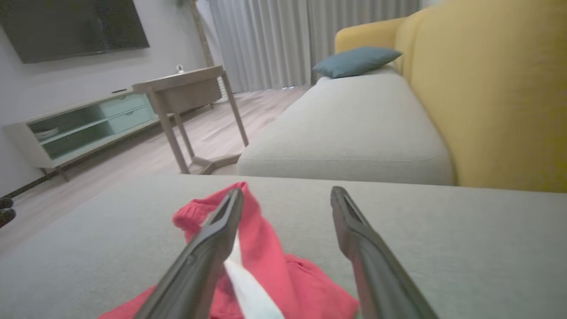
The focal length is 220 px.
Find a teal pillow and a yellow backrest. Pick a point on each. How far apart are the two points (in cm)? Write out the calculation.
Teal pillow: at (353, 62), depth ≈ 142.6 cm
Yellow backrest: at (483, 64), depth ≈ 39.1 cm
Offset across the image ≈ 55.1 cm
Depth offset = 142.6 − 39.1 = 103.5 cm
Distance = √(offset across the image² + depth offset²) = √(55.1² + 103.5²) = 117.3 cm
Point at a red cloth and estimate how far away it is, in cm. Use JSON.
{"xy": [308, 297], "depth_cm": 17.2}
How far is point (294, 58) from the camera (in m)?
3.45
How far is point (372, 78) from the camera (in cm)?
123.8
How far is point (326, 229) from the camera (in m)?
0.27
